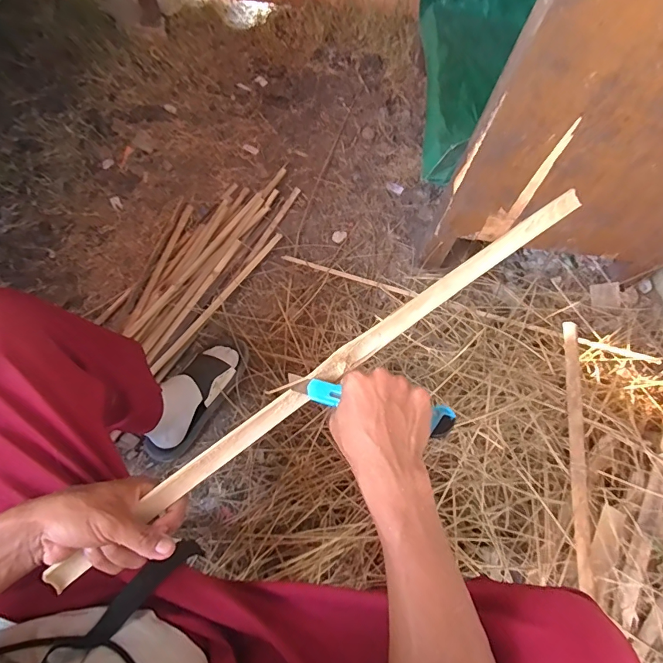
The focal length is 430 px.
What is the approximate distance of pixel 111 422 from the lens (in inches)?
25.77

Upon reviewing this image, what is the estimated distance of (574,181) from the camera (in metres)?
0.73

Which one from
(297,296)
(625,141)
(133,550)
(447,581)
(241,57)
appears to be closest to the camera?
(447,581)

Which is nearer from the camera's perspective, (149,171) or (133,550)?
(133,550)

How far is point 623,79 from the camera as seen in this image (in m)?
0.58

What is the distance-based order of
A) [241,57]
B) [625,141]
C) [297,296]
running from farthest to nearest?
[241,57] > [297,296] > [625,141]

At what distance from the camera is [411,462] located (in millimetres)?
359

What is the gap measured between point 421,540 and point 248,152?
3.581 feet

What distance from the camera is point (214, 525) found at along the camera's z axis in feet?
2.55

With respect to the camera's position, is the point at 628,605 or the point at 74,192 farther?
the point at 74,192

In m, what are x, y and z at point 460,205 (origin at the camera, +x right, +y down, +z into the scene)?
(0.238, -0.233, 0.793)

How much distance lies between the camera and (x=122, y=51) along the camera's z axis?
1254mm

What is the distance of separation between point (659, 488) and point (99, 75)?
65.46 inches

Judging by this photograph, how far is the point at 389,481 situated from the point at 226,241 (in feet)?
2.65

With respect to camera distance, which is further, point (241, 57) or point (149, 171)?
point (241, 57)

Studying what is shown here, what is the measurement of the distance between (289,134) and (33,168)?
66.5cm

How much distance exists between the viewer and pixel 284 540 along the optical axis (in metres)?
0.76

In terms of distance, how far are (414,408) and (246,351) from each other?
56.5 cm

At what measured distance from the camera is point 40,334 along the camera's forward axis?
1.538 ft

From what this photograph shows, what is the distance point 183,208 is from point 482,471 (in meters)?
0.91

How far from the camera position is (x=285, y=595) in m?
0.46

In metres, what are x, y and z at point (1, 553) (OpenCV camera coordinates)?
(-0.280, 0.189, 0.365)

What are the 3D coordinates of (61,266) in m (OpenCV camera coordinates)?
(-0.646, -0.156, 1.028)
